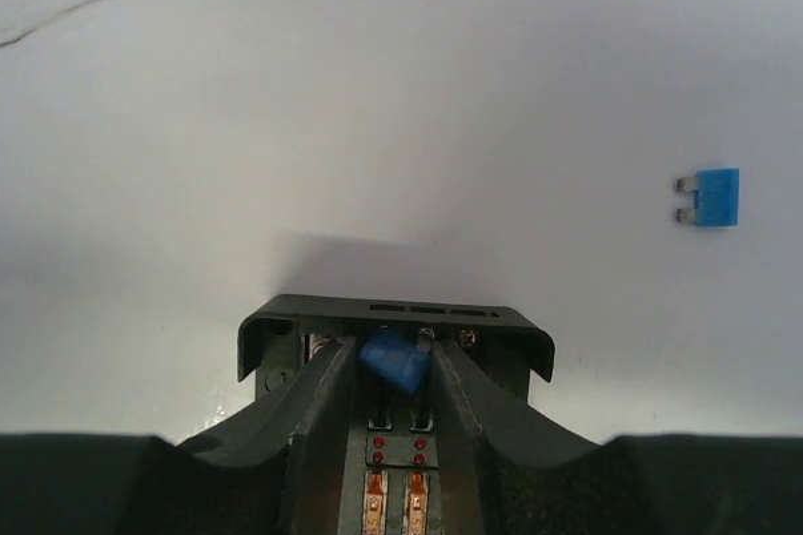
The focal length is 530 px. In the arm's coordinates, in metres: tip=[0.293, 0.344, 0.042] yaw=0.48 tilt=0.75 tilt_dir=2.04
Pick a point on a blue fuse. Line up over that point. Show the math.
Blue fuse: at (713, 186)
Where the gripper would land: (382, 350)
Gap right in the image ~ 0.108 m
Gap up in the image ~ 0.047 m
Image right, in the arm's axes = (cos(yaw), sin(yaw)) = (cos(0.48), sin(0.48)) = (0.887, 0.462)
Image up, in the arm's axes = (-sin(yaw), cos(yaw)) = (-0.462, 0.887)
Move = gap right * image right + gap up * image up = 0.108 * (0.887, 0.462) + 0.047 * (-0.462, 0.887) = (0.074, 0.092) m
New position = tip + move = (0.293, 0.344) + (0.074, 0.092) = (0.367, 0.436) m
Length of the move = sqrt(0.074**2 + 0.092**2) = 0.118 m
Lined up already (within 0.02 m)? 0.118 >= 0.02, so no
